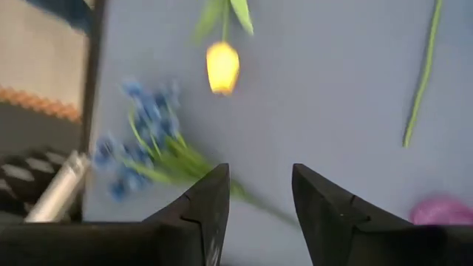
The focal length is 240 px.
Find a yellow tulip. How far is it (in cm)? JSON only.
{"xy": [222, 55], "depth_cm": 24.7}
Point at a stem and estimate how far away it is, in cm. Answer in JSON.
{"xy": [436, 18], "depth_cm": 25.2}
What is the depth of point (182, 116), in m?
0.292
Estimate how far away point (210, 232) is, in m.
0.066
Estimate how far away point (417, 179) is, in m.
0.286
